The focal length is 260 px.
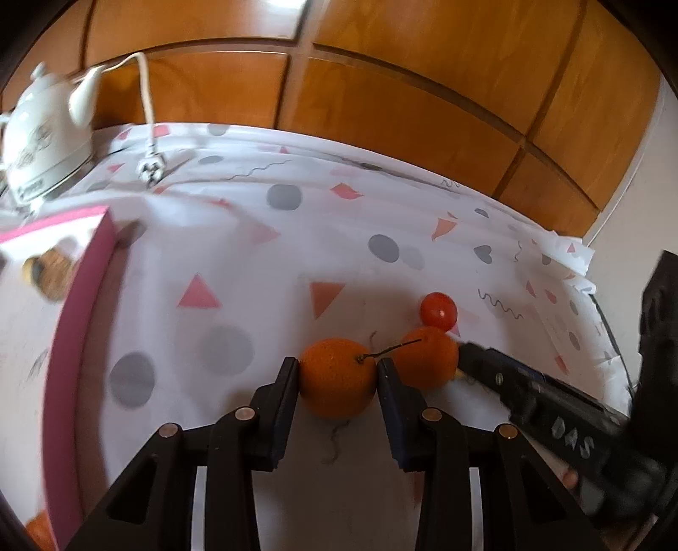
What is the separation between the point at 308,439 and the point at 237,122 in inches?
14.76

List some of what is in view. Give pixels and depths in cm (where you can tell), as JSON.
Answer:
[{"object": "pink-rimmed box", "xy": [85, 304]}, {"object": "round stemmed orange", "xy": [339, 377], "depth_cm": 10.4}, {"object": "white ceramic kettle", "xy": [43, 135]}]

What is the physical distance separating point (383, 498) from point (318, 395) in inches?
2.62

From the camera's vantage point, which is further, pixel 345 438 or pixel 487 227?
pixel 487 227

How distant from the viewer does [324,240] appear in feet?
0.689

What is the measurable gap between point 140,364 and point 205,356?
0.038 m

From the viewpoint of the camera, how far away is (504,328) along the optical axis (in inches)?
8.33

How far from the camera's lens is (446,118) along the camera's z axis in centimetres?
28.9

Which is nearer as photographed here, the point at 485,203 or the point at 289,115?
the point at 289,115

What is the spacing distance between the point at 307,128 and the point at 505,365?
1.158 ft

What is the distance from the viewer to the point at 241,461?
0.181 feet

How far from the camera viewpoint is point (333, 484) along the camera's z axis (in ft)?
0.325

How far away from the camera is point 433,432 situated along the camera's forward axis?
2.65 inches

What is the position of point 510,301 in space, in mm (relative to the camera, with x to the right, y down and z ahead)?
(192, 7, 242)

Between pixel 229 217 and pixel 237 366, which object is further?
pixel 229 217

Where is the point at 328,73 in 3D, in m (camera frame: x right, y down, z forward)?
(-0.010, -0.285, 0.245)

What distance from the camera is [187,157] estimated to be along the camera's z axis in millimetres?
250

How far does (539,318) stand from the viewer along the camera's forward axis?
24.2cm
